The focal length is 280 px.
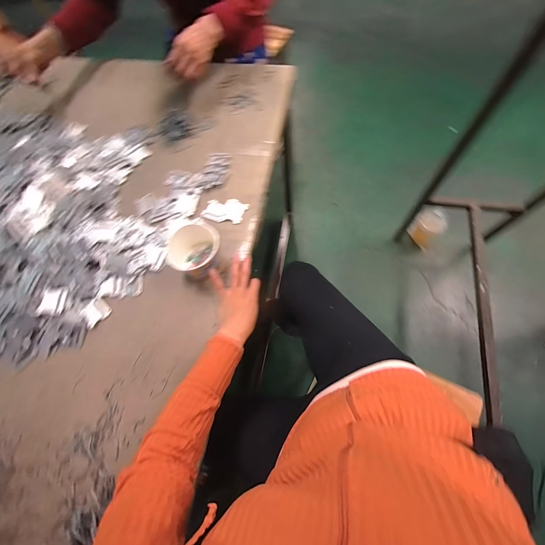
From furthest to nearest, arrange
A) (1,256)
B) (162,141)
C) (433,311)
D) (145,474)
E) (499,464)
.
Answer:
(433,311) > (162,141) > (1,256) > (499,464) > (145,474)

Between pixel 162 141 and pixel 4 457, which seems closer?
pixel 4 457

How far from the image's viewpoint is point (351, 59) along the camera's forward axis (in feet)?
6.757

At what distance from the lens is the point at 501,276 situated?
1.269 m

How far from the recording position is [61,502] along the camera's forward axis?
430 millimetres

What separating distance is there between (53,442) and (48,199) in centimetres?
47.9

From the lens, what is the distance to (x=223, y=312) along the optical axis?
1.650 feet

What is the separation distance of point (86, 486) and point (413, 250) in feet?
4.755

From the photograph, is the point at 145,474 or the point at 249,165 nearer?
the point at 145,474

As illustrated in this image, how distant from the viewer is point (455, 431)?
350 millimetres

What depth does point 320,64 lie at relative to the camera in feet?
6.554

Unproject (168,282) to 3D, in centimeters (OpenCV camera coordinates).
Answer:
(-20.9, 2.0, 55.6)

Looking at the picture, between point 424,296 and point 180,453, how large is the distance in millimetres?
1212

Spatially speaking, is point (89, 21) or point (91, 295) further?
point (89, 21)

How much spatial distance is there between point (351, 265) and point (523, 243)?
2.396 ft

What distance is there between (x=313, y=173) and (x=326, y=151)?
209 millimetres

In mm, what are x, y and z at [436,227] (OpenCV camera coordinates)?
(773, -212, 1298)

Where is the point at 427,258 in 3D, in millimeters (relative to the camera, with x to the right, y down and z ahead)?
(764, -70, 1356)

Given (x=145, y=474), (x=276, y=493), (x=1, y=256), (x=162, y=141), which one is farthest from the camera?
(x=162, y=141)

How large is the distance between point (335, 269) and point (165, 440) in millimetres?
1151

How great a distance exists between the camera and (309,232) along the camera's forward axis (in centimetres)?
148.6

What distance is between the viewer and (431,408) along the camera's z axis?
1.196 ft

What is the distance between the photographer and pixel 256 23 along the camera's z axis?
86.9cm
